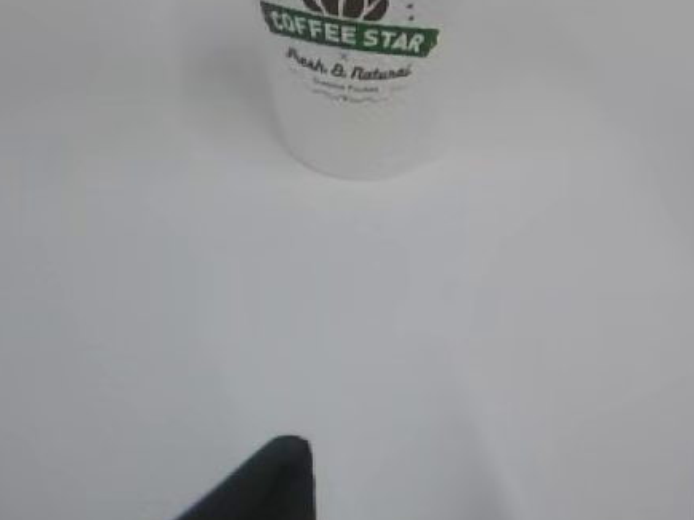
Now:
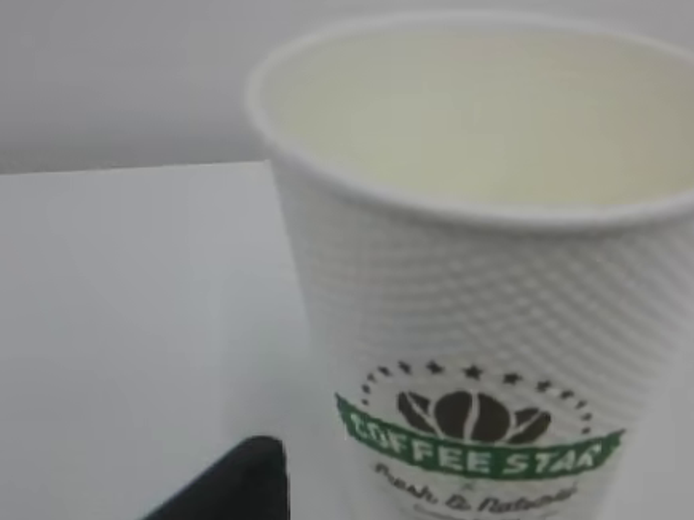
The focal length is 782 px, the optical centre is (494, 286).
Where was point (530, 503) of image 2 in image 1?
[382, 74]
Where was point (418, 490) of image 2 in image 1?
[315, 64]
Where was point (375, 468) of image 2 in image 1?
[288, 54]
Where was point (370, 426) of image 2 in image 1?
[284, 17]
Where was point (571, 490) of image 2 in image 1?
[408, 70]
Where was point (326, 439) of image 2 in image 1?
[254, 88]
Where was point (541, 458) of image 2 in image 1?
[385, 35]
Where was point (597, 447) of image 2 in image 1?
[421, 37]
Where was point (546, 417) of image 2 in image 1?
[385, 0]
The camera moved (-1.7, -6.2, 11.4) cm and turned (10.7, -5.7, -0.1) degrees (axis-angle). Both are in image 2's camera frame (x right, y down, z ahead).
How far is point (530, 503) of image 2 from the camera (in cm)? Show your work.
Match in image 1: (382, 74)
Lens distortion: small
With the camera's turn undone = (382, 74) rotated by (-10.7, 5.7, 0.1) degrees = (463, 226)
Parallax in y = 226 - 503 = -277 px
Pixels from centre = 226 - 286 = -60 px
Depth = (focal length * move down - pixels from centre * move ahead) / parallax = (782 * (-6.2) - (-60) * 11.4) / (-277) = (-4848.4 - (-684)) / (-277) = -4164.4 / (-277) = 15.0 cm
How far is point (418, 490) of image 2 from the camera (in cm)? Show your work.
Match in image 1: (315, 64)
Lens distortion: small
With the camera's turn undone = (315, 64) rotated by (-10.7, 5.7, 0.1) degrees = (400, 218)
Parallax in y = 218 - 490 = -272 px
Pixels from centre = 218 - 286 = -68 px
Depth = (focal length * move down - pixels from centre * move ahead) / parallax = (782 * (-6.2) - (-68) * 11.4) / (-272) = (-4848.4 - (-775.2)) / (-272) = -4073.2 / (-272) = 15.0 cm
